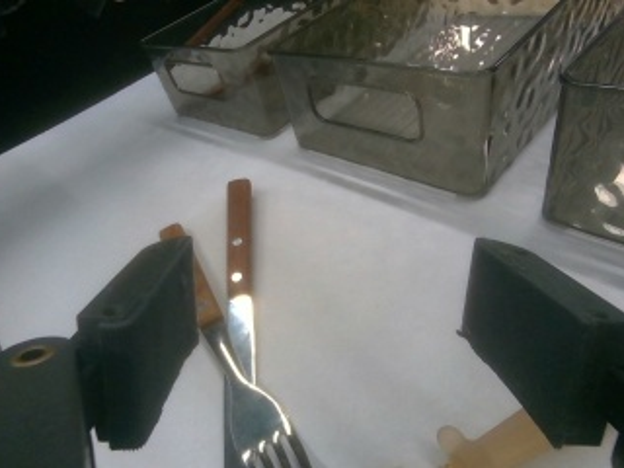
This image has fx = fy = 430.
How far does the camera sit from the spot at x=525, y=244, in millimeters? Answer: 215mm
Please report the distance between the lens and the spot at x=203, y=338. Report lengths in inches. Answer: 8.5in
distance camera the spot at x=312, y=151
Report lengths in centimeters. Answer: 32.2cm
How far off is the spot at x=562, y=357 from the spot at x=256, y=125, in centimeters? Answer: 31.1cm
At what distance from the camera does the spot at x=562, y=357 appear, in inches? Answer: 2.8in
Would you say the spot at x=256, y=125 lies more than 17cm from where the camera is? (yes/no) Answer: Yes
